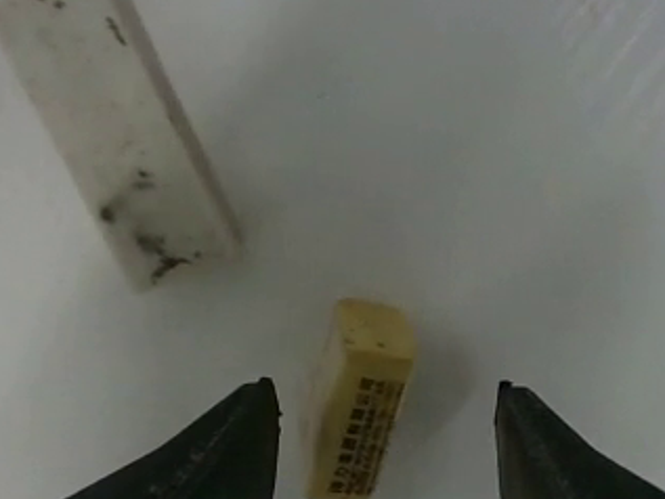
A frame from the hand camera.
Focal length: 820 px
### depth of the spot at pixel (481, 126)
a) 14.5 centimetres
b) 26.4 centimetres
a) 14.5 centimetres

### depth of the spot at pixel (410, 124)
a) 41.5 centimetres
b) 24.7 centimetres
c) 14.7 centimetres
c) 14.7 centimetres

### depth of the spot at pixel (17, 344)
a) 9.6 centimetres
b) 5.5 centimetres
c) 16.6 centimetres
c) 16.6 centimetres

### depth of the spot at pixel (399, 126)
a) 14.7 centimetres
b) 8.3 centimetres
a) 14.7 centimetres

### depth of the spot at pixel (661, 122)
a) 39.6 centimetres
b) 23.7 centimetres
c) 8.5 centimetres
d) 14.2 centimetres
d) 14.2 centimetres

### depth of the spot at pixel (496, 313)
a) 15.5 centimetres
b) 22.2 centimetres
a) 15.5 centimetres

